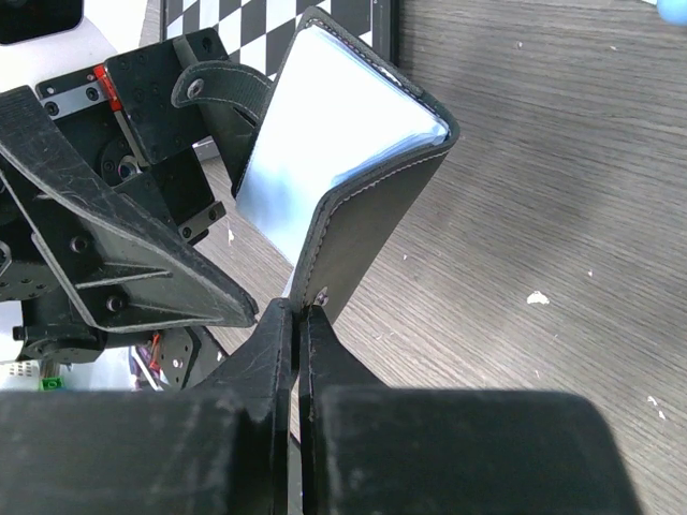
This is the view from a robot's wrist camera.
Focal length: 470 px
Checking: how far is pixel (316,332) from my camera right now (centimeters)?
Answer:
11.2 centimeters.
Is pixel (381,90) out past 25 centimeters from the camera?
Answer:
No.
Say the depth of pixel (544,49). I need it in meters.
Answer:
0.239 meters.
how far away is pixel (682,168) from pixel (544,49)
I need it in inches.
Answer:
3.4 inches.
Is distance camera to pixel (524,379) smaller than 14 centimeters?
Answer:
No.
